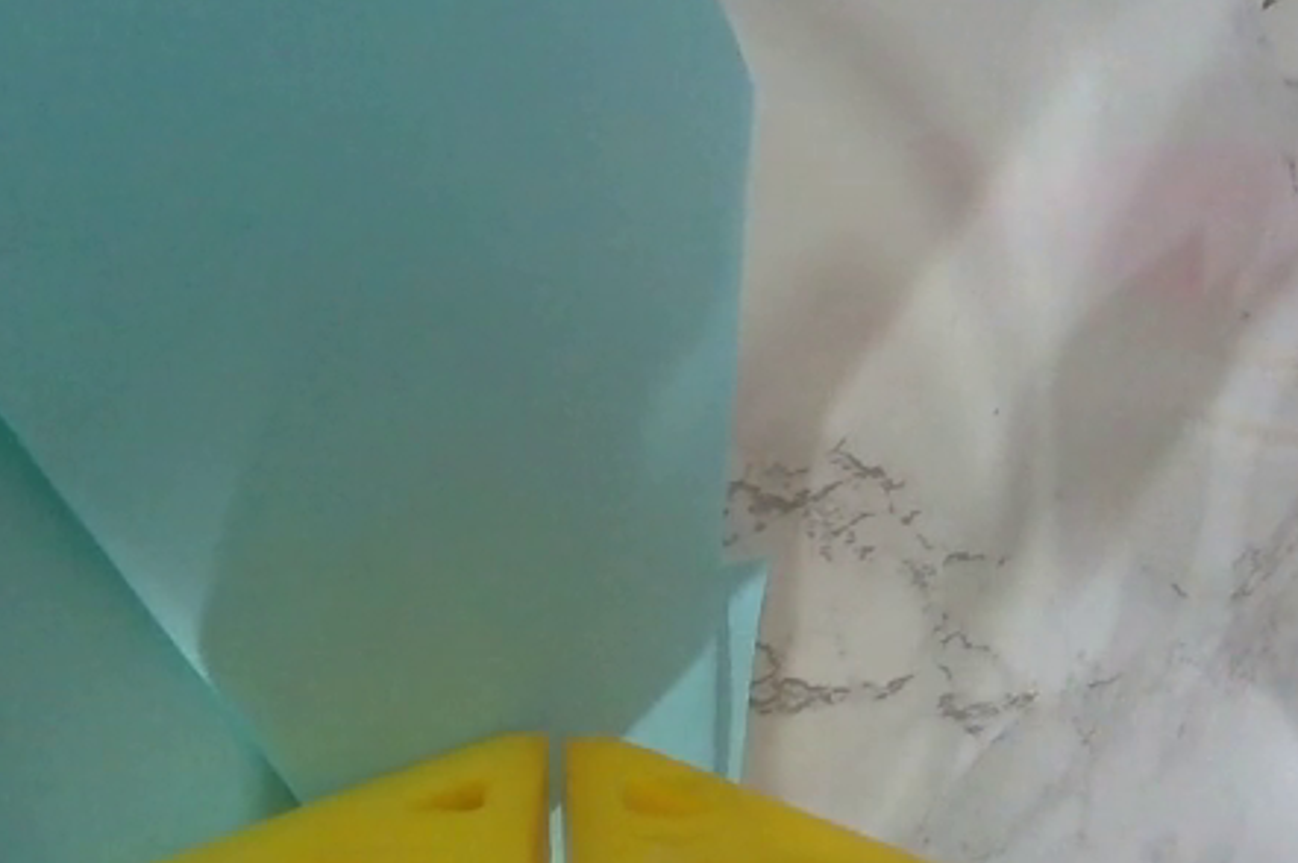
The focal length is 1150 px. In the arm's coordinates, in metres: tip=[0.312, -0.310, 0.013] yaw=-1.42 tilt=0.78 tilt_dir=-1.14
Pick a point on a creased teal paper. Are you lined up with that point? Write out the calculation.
Creased teal paper: at (271, 92)
Where the gripper would land, going straight down: (538, 784)
Error right in the picture: about -0.021 m
Error up in the picture: about 0.056 m
Picture right, in the arm's axes = (cos(yaw), sin(yaw)) = (cos(-1.42), sin(-1.42)) = (0.150, -0.989)
Picture up, in the arm's axes = (-sin(yaw), cos(yaw)) = (0.989, 0.150)
Move = error right * picture right + error up * picture up = -0.021 * (0.150, -0.989) + 0.056 * (0.989, 0.150) = (0.052, 0.029) m
Target = tip + move = (0.312, -0.310) + (0.052, 0.029) = (0.364, -0.281) m
Distance to move = sqrt(0.052^2 + 0.029^2) = 0.060 m
Lined up (within 0.02 m)? 0.060 >= 0.02, so no
